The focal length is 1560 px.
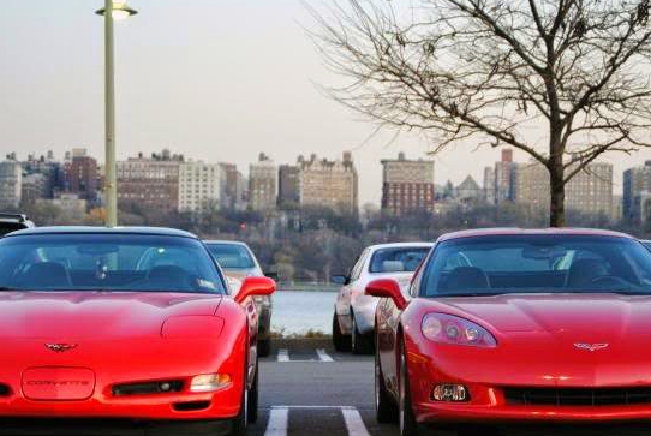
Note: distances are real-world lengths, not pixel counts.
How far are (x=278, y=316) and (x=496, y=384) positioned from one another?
77.4 ft

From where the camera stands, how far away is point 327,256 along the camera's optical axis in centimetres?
5633

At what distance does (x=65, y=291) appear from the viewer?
947 cm

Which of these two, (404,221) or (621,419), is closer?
(621,419)

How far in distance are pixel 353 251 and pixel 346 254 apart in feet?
5.41

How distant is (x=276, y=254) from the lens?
5985 centimetres

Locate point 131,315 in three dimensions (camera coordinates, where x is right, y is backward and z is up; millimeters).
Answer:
(-1081, -8705, -542)

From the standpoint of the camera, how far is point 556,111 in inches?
952

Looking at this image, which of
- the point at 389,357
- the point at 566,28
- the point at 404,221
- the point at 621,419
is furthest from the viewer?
the point at 404,221

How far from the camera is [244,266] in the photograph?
71.0ft

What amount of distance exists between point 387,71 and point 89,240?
595 inches

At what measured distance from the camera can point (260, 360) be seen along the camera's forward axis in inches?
788

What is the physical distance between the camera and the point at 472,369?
27.7ft

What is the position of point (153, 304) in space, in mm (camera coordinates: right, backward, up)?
(-993, -9002, -498)

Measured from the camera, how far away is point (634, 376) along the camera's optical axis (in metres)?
8.30

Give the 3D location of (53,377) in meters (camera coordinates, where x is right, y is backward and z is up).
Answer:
(-1.43, -8.21, -0.84)

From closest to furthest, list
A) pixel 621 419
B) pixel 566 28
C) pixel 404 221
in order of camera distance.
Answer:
1. pixel 621 419
2. pixel 566 28
3. pixel 404 221

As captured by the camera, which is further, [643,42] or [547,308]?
[643,42]

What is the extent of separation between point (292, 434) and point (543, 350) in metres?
1.91

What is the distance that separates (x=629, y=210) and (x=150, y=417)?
42702 millimetres

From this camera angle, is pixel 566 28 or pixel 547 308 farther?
pixel 566 28

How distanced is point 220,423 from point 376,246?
42.2ft

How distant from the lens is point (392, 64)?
24.9 m
